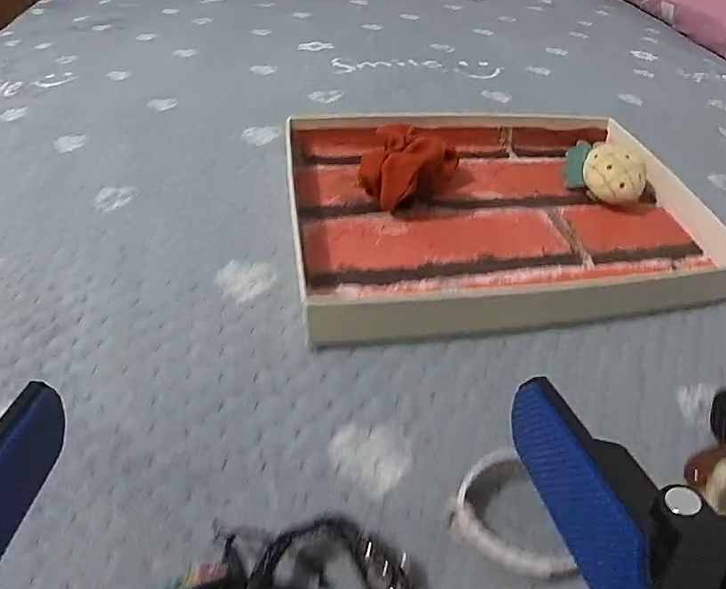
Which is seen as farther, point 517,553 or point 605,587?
point 517,553

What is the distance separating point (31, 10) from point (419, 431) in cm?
141.0

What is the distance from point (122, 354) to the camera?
0.29 metres

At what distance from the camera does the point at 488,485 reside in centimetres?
24.7

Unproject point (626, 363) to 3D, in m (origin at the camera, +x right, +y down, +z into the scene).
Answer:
(0.161, 0.045, 0.307)

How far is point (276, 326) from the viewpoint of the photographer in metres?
0.32

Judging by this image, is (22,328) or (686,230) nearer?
(22,328)

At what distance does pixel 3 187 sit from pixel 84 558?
371 mm

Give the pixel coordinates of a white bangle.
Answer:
(498,520)

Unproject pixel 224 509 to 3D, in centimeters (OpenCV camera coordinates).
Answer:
(-5.9, 9.9, 23.0)

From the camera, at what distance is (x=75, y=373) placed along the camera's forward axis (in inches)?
10.85

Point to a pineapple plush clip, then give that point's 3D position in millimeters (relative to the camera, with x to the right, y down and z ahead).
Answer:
[613, 174], at (211, -93, 415)

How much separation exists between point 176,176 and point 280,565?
34.2 cm

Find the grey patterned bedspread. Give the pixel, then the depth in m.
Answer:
(106, 164), 0.456 m

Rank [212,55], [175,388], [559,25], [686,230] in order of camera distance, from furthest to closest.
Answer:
[559,25], [212,55], [686,230], [175,388]

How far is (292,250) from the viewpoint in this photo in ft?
1.23

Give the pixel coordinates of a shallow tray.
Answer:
(515, 308)

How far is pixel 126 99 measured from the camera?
586mm

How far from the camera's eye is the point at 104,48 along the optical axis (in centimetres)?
75.9

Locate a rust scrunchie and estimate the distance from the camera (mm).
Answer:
(405, 164), 381 mm

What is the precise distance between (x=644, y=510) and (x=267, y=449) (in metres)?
0.21

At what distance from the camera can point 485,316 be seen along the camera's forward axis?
0.31 metres
